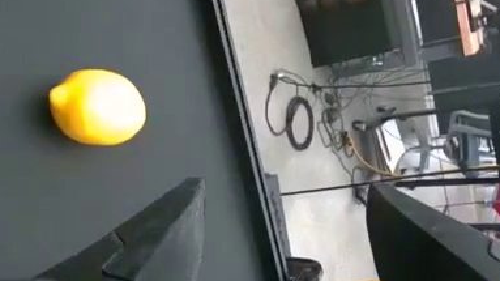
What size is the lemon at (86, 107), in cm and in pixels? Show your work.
Physical span ≈ 6.4 cm
Edges: (50, 107), (145, 107)
Apparent span = 145 - 50 = 95 px
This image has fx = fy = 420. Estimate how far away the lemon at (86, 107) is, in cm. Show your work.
Distance from the camera = focal length * physical span / apparent span = 420 * 6.4 / 95 = 28.3 cm
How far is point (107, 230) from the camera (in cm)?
32.5
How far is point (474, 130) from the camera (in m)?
3.292
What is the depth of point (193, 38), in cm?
43.2
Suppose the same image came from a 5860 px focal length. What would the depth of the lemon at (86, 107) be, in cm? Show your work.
Distance from the camera = focal length * physical span / apparent span = 5860 * 6.4 / 95 = 394.8 cm
